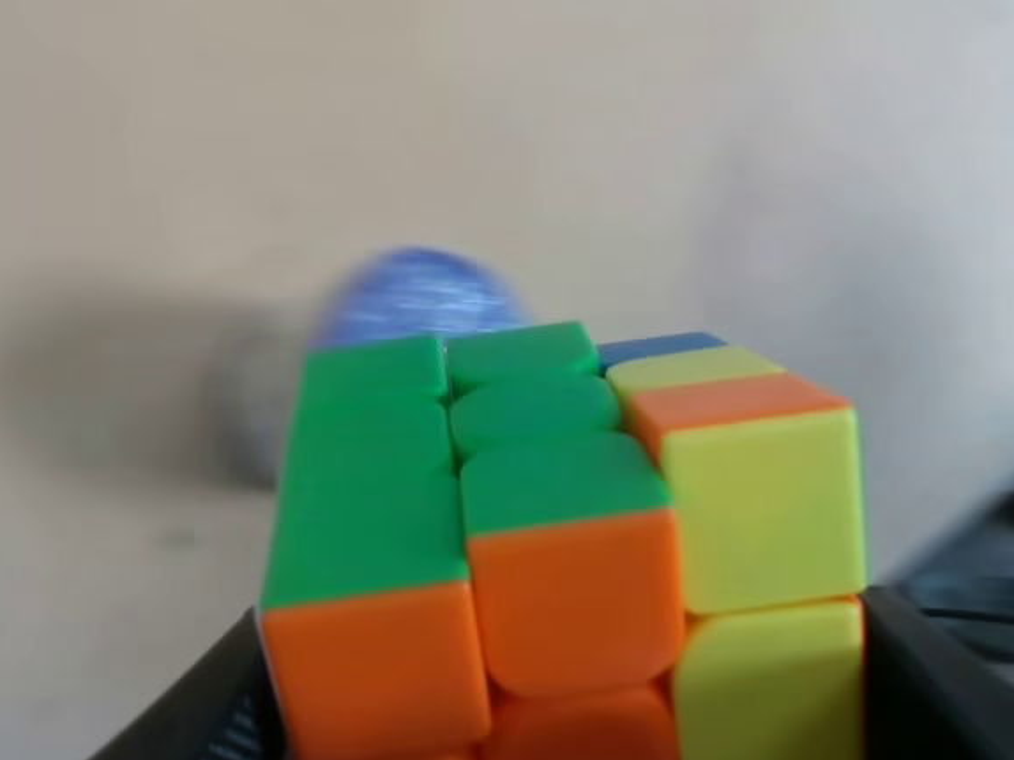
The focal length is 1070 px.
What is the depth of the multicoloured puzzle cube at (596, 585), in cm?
10.6
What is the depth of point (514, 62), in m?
0.432
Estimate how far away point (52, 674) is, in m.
0.338
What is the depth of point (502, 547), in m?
0.100
